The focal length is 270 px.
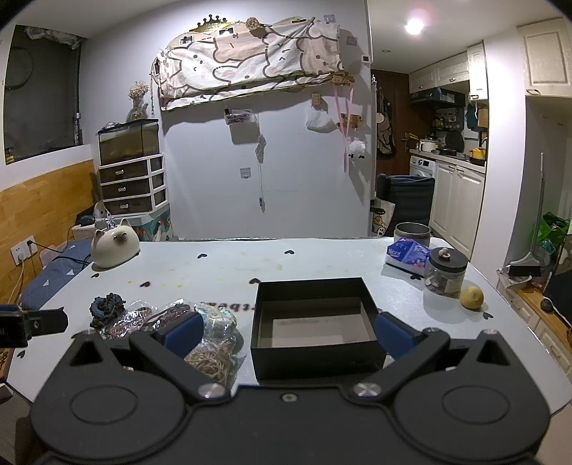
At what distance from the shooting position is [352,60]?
109.8 centimetres

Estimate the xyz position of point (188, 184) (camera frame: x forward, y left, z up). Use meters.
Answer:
(1.423, 0.593, 0.370)

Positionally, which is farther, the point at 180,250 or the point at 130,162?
the point at 130,162

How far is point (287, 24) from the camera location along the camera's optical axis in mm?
1019

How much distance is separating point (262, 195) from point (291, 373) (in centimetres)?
118.4

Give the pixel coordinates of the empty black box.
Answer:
(315,354)

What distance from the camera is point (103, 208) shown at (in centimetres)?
127.3

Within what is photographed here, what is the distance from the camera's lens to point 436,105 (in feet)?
8.790

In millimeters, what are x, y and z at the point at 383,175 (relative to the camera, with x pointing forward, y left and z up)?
(1439, -530, 422)

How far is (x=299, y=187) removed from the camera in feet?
4.645

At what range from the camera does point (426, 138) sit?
9.433ft

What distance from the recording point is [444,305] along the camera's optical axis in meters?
0.509

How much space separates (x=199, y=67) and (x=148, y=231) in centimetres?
91.5

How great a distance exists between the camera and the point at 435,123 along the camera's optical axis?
2.978m

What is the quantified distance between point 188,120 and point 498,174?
2.119 m

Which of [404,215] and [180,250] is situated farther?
[404,215]

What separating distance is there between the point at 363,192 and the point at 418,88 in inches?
96.76
